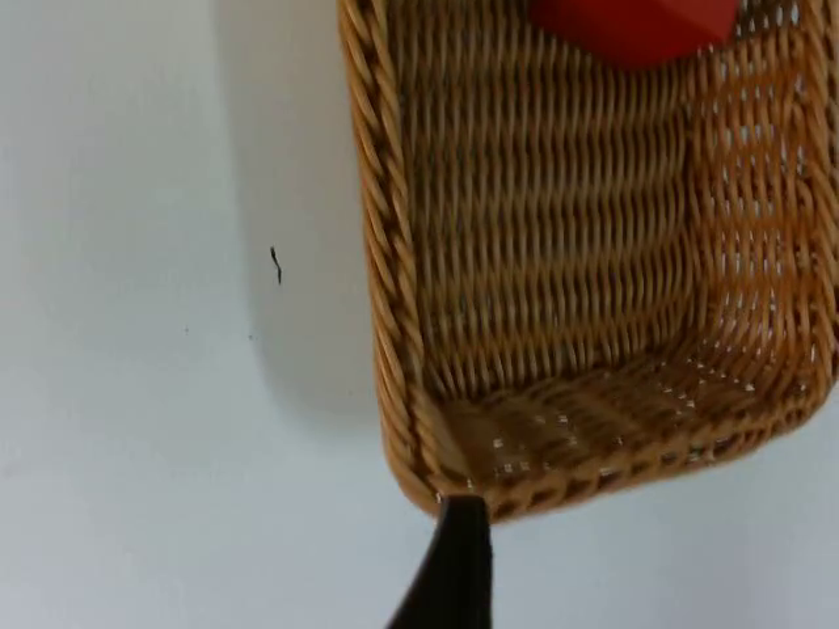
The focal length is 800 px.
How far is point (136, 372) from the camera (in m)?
0.28
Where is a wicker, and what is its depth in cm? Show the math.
Location: (604, 271)
Edges: (589, 57), (589, 497)
Apparent size = 497 − 57 = 440 px
Actual size ≈ 16.6 cm
Depth = focal length × actual size ÷ apparent size = 800 × 16.6 ÷ 440 = 30.2 cm
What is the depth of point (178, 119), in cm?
27.2
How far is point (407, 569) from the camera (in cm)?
32.1
